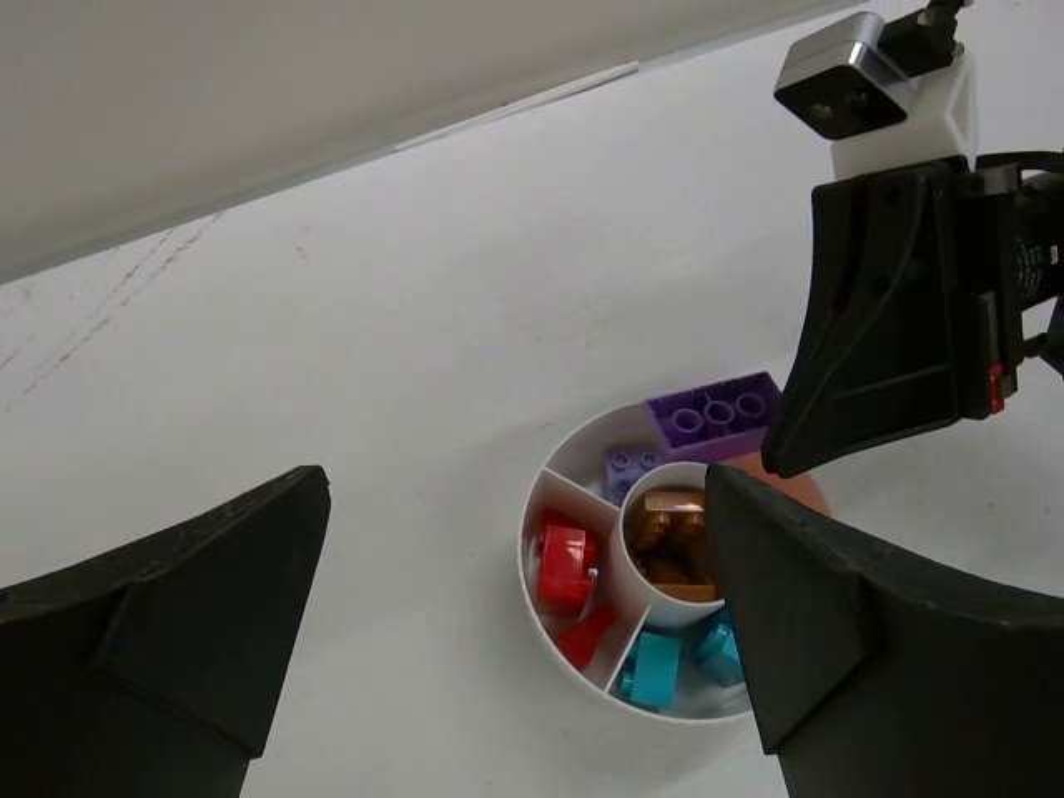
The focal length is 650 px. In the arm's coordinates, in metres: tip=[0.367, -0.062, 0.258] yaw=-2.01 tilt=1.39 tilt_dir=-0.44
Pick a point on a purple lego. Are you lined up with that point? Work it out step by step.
Purple lego: pixel (715, 423)
Where the gripper would land if lowered straight down: (526, 612)
Error right in the image: about 0.091 m
Error up in the image: about 0.084 m
Image right, in the arm's axes = (cos(yaw), sin(yaw)) = (cos(-2.01), sin(-2.01)) = (-0.425, -0.905)
Image up, in the arm's axes = (-sin(yaw), cos(yaw)) = (0.905, -0.425)
Move = error right * image right + error up * image up = 0.091 * (-0.425, -0.905) + 0.084 * (0.905, -0.425) = (0.037, -0.118) m
Goal = tip + move = (0.367, -0.062) + (0.037, -0.118) = (0.404, -0.180) m
Length of the move = sqrt(0.037^2 + (-0.118)^2) = 0.124 m
Lined up (within 0.02 m)? 0.124 >= 0.02, so no
